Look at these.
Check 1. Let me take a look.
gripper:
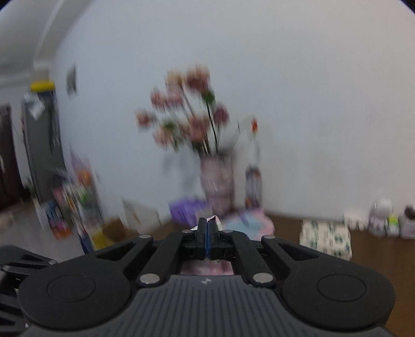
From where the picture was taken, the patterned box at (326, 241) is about 18 in away.
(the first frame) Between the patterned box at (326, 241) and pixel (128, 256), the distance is 22 in.
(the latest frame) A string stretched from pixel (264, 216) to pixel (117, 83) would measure 48 in.
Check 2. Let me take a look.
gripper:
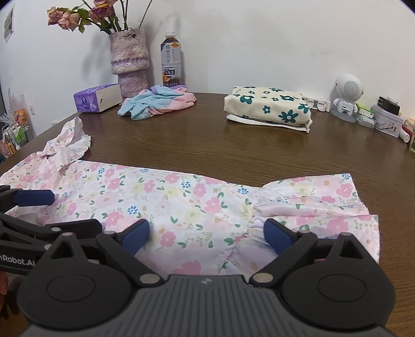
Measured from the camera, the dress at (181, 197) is 7 in away.
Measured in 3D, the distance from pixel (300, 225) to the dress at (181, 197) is 4 in.
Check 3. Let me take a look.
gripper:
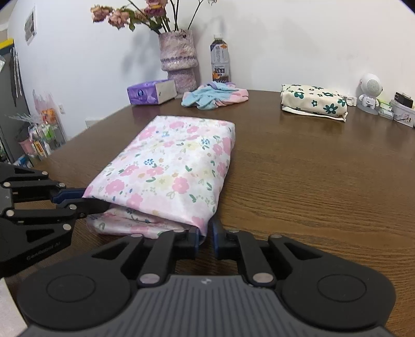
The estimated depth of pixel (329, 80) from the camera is 20 in.
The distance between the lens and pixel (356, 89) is 19 in.
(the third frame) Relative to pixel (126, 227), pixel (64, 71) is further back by 34 in.
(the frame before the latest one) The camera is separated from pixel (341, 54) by 15 in.
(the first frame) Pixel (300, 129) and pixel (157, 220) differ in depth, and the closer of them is pixel (300, 129).
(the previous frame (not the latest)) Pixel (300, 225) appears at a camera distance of 5 in.
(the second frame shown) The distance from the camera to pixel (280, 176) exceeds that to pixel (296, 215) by 3 in.
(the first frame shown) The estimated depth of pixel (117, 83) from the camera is 44 in.
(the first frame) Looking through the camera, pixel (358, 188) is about 22 in away.
